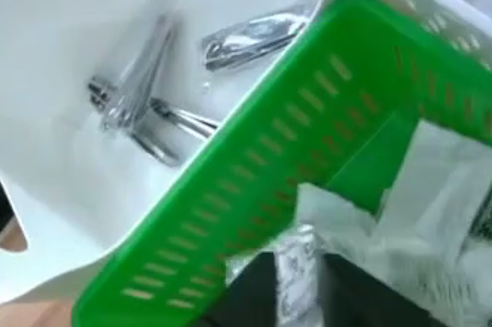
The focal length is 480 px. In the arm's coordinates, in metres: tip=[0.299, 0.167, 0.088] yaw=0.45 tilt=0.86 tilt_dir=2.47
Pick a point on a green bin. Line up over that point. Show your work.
Green bin: pixel (219, 210)
Going straight down, the gripper lands at: (374, 324)
Offset right in the picture ≈ -0.048 m
Offset up in the picture ≈ 0.042 m
Picture right, in the arm's axes = (cos(yaw), sin(yaw)) = (cos(0.45), sin(0.45)) = (0.900, 0.435)
Picture up, in the arm's axes = (-sin(yaw), cos(yaw)) = (-0.435, 0.900)
Move = offset right × picture right + offset up × picture up = -0.048 × (0.900, 0.435) + 0.042 × (-0.435, 0.900) = (-0.061, 0.017) m
Target = tip + move = (0.299, 0.167) + (-0.061, 0.017) = (0.238, 0.184) m
Distance to move = √((-0.061)² + 0.017²) = 0.063 m
Lined up before the move (within 0.02 m)? 0.063 ≥ 0.02, so no
